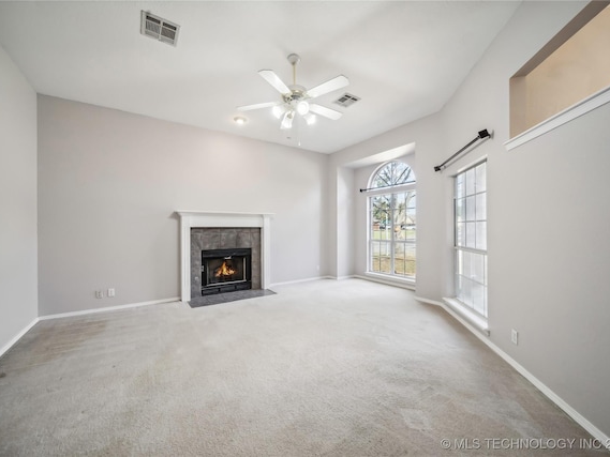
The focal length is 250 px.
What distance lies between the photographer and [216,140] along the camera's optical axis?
4574 mm

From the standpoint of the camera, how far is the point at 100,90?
3.15 m

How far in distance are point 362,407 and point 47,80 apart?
480cm

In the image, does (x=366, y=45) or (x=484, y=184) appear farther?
(x=484, y=184)

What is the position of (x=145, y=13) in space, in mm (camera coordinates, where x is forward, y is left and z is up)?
(2057, 1372, 1836)

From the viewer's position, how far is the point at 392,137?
485 cm

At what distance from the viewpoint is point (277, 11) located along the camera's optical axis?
6.85 ft

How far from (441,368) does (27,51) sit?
5044 mm

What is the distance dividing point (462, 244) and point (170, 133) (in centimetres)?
490

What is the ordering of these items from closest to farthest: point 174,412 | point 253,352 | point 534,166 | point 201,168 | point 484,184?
point 174,412
point 534,166
point 253,352
point 484,184
point 201,168

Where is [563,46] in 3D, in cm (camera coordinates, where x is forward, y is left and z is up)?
(239, -234, 166)

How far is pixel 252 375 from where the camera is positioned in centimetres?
206

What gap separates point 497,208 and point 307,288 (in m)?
3.49

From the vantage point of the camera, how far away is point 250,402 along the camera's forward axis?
1.73 metres

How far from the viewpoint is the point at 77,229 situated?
3.37 meters

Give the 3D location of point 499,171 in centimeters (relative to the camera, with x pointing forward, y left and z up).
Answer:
(252, -187, 55)

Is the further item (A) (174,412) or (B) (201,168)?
(B) (201,168)

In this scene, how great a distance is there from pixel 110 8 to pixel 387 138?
4.37m

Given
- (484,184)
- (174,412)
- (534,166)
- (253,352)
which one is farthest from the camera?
(484,184)

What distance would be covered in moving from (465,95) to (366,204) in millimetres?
3281

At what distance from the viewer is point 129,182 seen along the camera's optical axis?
3.76 meters

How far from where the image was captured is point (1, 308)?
230 cm
